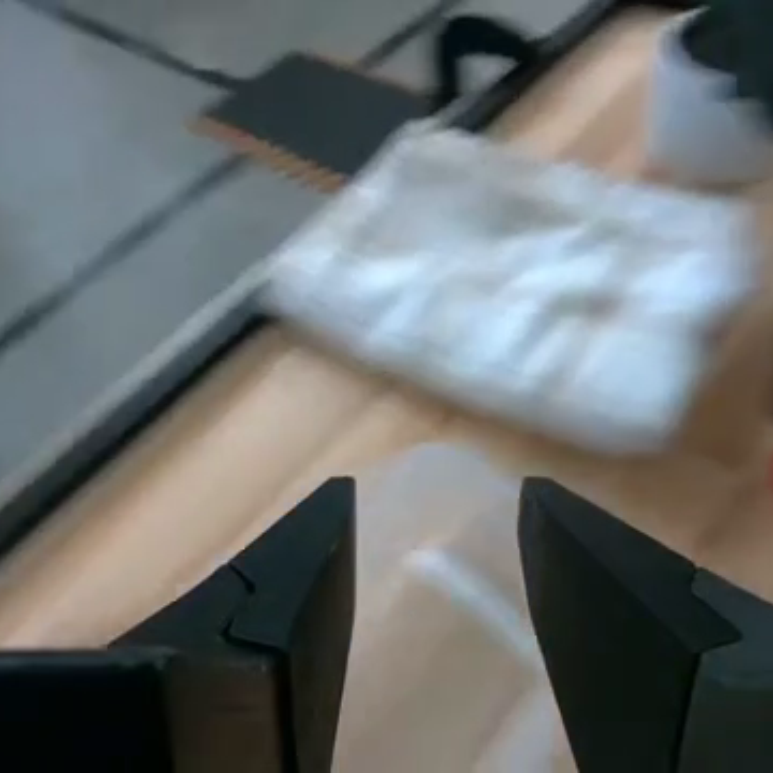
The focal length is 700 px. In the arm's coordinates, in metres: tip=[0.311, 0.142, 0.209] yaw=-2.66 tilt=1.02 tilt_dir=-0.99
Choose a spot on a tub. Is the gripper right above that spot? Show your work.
Tub: pixel (434, 570)
Where the gripper would land: below the picture
Error right in the picture ≈ -0.024 m
Error up in the picture ≈ 0.088 m
Picture right, in the arm's axes = (cos(yaw), sin(yaw)) = (cos(-2.66), sin(-2.66)) = (-0.886, -0.463)
Picture up, in the arm's axes = (-sin(yaw), cos(yaw)) = (0.463, -0.886)
Move = error right · picture right + error up · picture up = -0.024 · (-0.886, -0.463) + 0.088 · (0.463, -0.886) = (0.062, -0.067) m
New position = tip + move = (0.311, 0.142) + (0.062, -0.067) = (0.373, 0.075) m
Distance to move = √(0.062² + (-0.067)²) = 0.091 m
Lined up (within 0.02 m)? 0.091 ≥ 0.02, so no
